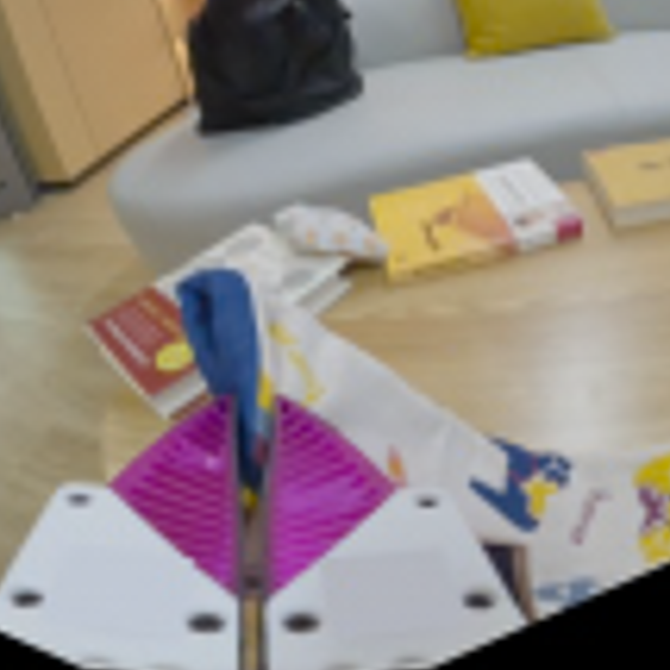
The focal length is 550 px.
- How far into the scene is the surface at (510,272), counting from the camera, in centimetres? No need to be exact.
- I'd estimate 49 centimetres.
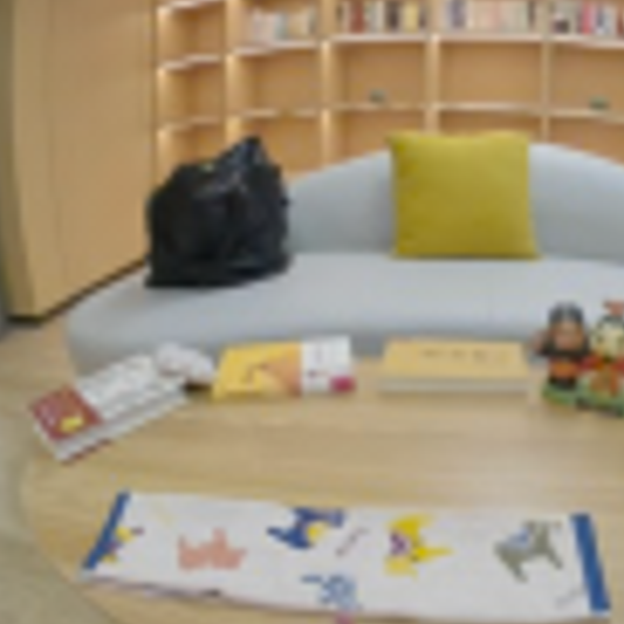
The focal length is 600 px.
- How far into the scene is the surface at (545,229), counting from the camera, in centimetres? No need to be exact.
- I'd estimate 165 centimetres.
